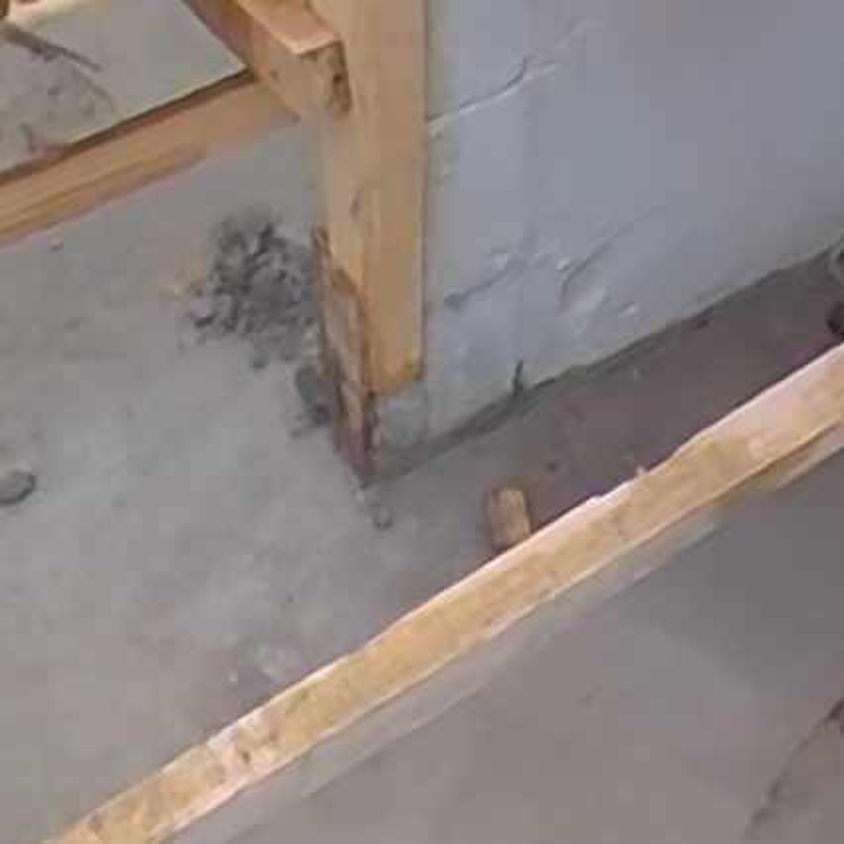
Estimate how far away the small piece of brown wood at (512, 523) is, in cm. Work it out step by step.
Edges: (506, 485), (506, 550)
Physical size ≈ 6.1 cm
Size in pixels = 550 - 485 = 65 px
Focal length ≈ 1440 px
Distance from the camera = focal length * physical size / size in pixels = 1440 * 6.1 / 65 = 135.1 cm
